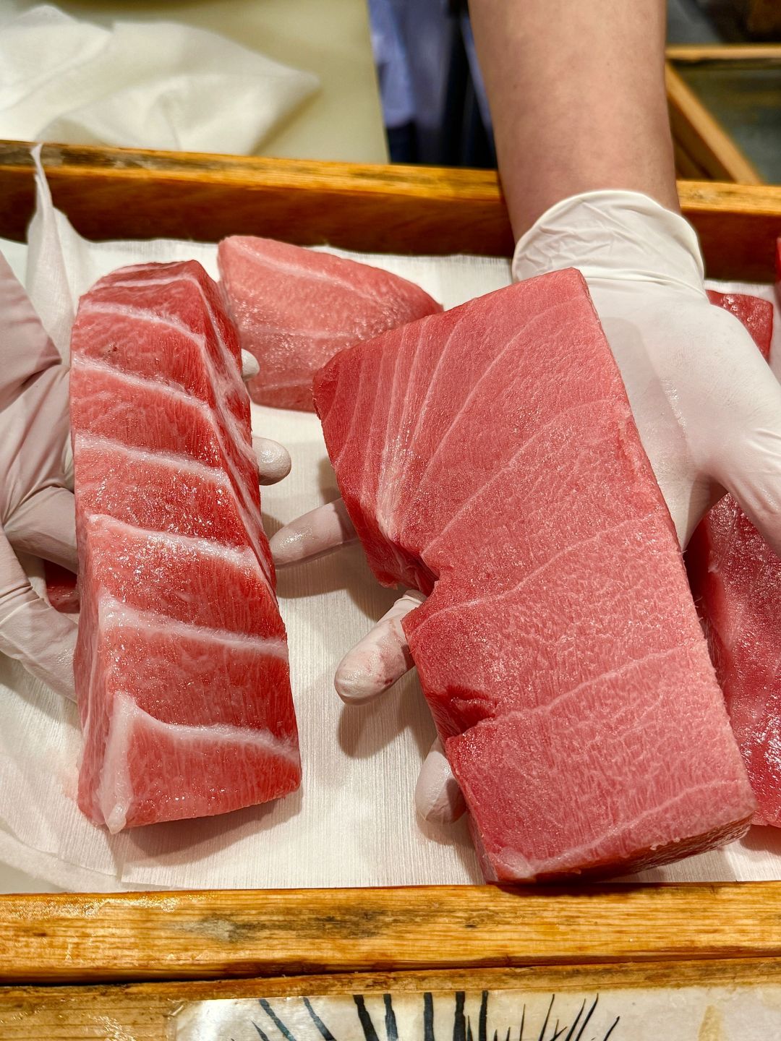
Question: Is the width of the fatty tuna fillet at pixel (535, 582) above 5 cm? True or false?
Answer: True.

Question: From end to end, how long is the fatty tuna fillet at pixel (535, 582)? Tell me briefly.
Answer: around 21.0 cm

Question: How far away does the fatty tuna fillet at pixel (535, 582) sit from the point where this was shot? Tell me briefly.
Answer: The camera is 46.6 cm from the fatty tuna fillet at pixel (535, 582).

